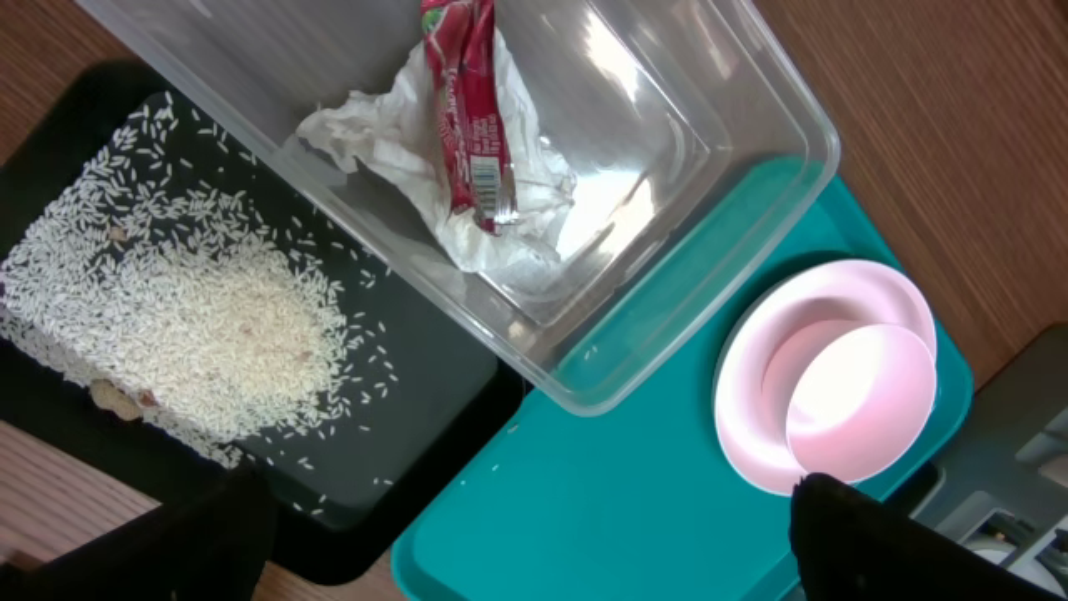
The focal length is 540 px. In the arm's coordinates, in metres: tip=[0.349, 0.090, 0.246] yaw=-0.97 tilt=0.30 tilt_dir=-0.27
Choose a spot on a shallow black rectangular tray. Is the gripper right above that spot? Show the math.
Shallow black rectangular tray: at (327, 550)
Going straight down, the gripper lands at: (442, 260)
Error right in the picture: about -0.081 m
Error up in the picture: about -0.194 m
Picture right, in the arm's axes = (cos(yaw), sin(yaw)) = (cos(-0.97), sin(-0.97)) = (0.565, -0.825)
Picture up, in the arm's axes = (-sin(yaw), cos(yaw)) = (0.825, 0.565)
Move = error right * picture right + error up * picture up = -0.081 * (0.565, -0.825) + (-0.194) * (0.825, 0.565) = (-0.206, -0.043) m
Goal = tip + move = (0.349, 0.090) + (-0.206, -0.043) = (0.143, 0.047) m
Distance to move = sqrt((-0.206)^2 + (-0.043)^2) = 0.210 m
Lined up (within 0.02 m)? 0.210 >= 0.02, so no
